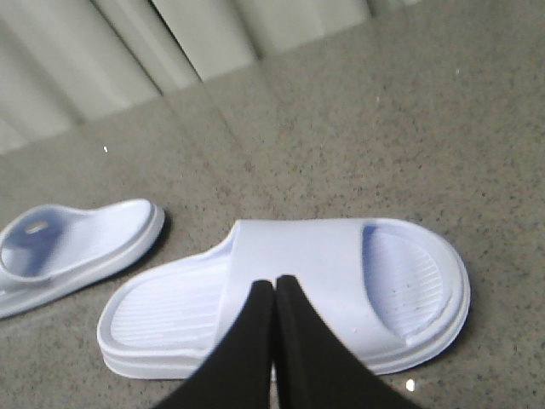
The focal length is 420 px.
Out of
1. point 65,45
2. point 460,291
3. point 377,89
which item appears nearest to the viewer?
point 460,291

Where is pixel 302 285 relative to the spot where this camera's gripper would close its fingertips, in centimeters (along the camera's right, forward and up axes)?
(1.3, 9.8, -1.5)

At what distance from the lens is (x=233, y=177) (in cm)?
40.7

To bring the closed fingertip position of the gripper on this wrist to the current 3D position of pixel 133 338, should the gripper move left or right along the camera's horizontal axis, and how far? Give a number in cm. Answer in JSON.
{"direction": "left", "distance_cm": 9.4}

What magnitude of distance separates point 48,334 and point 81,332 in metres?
0.038

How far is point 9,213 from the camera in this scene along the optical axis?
0.573m

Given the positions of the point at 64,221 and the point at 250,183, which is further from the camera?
the point at 64,221

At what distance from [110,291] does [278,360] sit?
30.8 centimetres

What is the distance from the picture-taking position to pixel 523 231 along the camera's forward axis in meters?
0.241

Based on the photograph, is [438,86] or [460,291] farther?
[438,86]

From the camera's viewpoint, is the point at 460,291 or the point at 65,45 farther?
the point at 65,45

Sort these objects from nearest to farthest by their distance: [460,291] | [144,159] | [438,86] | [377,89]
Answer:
1. [460,291]
2. [438,86]
3. [377,89]
4. [144,159]

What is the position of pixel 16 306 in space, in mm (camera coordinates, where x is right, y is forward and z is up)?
(-240, 390, -102)

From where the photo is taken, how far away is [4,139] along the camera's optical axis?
77.6cm

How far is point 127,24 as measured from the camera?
1.974ft

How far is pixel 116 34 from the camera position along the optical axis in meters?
0.615

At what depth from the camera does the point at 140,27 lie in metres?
0.602

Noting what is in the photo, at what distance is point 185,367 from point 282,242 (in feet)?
0.324

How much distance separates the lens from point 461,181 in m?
0.286

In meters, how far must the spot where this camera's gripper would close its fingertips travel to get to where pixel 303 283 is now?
0.101

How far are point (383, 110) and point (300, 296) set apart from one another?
314 millimetres

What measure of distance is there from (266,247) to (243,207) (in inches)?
5.22

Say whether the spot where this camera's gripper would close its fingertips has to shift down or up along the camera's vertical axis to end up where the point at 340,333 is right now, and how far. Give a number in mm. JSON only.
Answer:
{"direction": "down", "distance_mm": 35}

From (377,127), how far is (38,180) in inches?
19.90

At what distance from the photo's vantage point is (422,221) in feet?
0.903

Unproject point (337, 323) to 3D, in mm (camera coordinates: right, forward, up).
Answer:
(30, 203, -62)

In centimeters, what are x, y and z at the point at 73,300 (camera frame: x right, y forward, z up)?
(-17.9, 37.2, -9.3)
